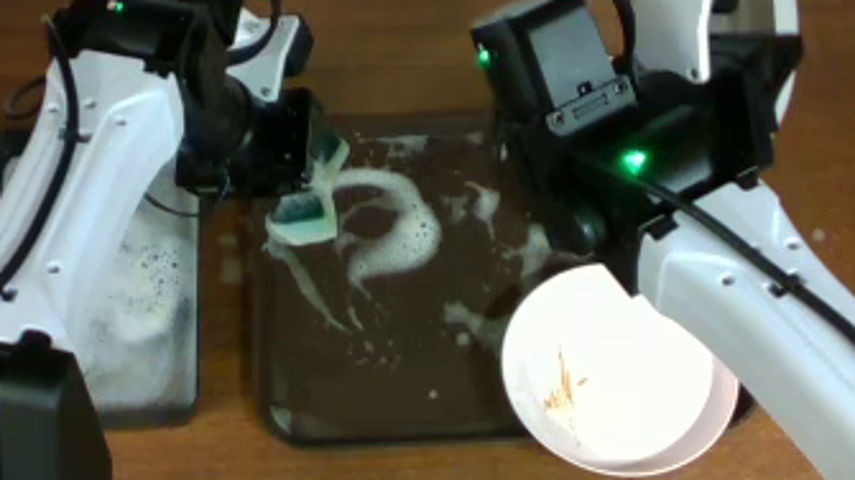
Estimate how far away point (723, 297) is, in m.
0.506
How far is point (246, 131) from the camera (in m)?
0.744
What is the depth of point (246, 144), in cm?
75.0
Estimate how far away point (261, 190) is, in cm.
79.6
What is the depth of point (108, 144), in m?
0.566
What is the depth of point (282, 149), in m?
0.773
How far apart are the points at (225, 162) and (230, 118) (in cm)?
3.6
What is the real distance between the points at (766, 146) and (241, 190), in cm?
34.1
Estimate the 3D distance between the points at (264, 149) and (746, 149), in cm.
30.6
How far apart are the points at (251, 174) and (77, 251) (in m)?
0.256
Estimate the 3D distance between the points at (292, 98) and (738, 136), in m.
0.294
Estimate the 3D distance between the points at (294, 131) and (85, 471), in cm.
31.5
